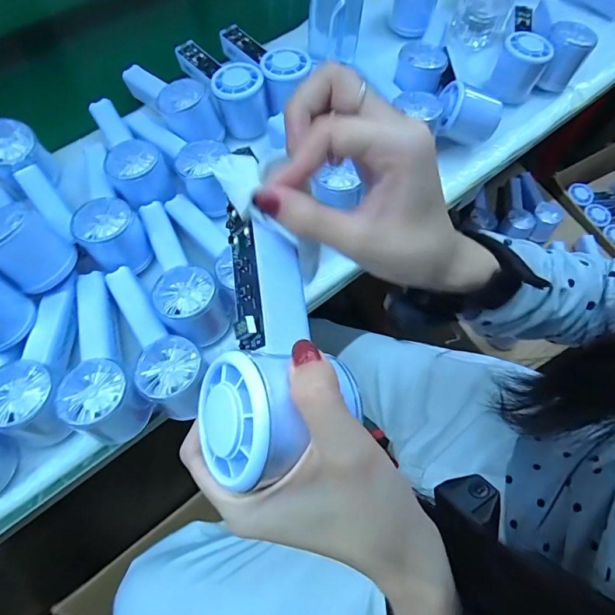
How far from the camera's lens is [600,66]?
54.7cm

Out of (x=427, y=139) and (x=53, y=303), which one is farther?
(x=53, y=303)

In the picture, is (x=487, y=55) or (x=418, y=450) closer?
(x=418, y=450)

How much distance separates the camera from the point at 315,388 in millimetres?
150

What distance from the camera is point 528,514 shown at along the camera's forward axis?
0.334m

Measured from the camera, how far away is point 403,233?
20.1 cm

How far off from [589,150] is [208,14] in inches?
46.21

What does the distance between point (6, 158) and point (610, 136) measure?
4.909ft

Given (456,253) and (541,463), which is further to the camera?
(541,463)

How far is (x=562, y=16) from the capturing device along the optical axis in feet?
1.886

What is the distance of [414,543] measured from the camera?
0.547 ft

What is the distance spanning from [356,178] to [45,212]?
0.338 m

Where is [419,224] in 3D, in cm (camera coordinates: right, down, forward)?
(5.7, -4.2, 20.1)

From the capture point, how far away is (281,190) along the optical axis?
190 millimetres

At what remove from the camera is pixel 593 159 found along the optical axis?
35.96 inches

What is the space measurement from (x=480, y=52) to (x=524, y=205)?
34.3 cm

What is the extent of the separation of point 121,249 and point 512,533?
0.423 meters

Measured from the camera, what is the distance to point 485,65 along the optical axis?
1.808 feet

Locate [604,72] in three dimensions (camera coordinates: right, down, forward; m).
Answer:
(0.405, -0.321, 0.542)

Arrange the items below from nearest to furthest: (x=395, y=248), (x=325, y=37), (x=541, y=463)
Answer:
(x=395, y=248)
(x=541, y=463)
(x=325, y=37)

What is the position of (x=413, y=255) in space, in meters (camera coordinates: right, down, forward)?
(0.055, -0.027, 0.206)

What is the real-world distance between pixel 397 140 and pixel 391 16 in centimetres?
50.4

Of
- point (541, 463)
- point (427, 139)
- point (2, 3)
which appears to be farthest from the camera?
point (2, 3)
